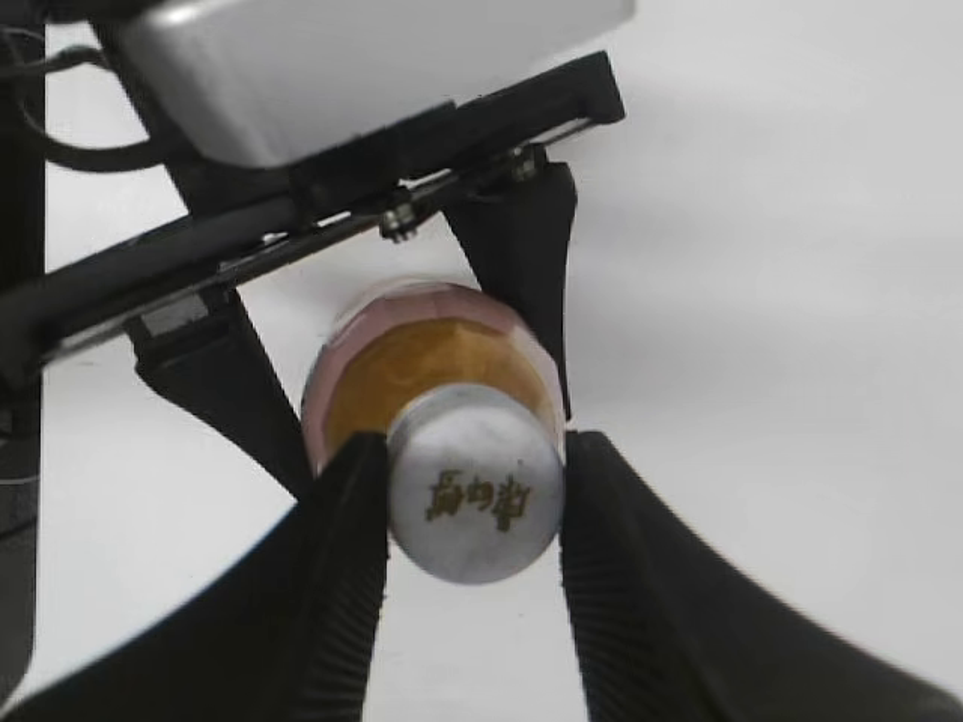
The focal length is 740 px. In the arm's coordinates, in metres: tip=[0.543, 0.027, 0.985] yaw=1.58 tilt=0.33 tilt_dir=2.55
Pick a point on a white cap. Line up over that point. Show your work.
White cap: pixel (474, 497)
Spot straight below the gripper: (477, 488)
Error right in the picture ≈ -0.003 m
Error up in the picture ≈ 0.002 m
Picture right, in the arm's axes = (cos(yaw), sin(yaw)) = (cos(1.58), sin(1.58)) = (-0.009, 1.000)
Picture up, in the arm's axes = (-sin(yaw), cos(yaw)) = (-1.000, -0.009)
Move = error right × picture right + error up × picture up = -0.003 × (-0.009, 1.000) + 0.002 × (-1.000, -0.009) = (-0.002, -0.003) m
New position = tip + move = (0.543, 0.027) + (-0.002, -0.003) = (0.541, 0.024) m
Distance to move = √((-0.002)² + (-0.003)²) = 0.004 m
Lined up before moving (within 0.02 m)? 0.004 < 0.02, so yes
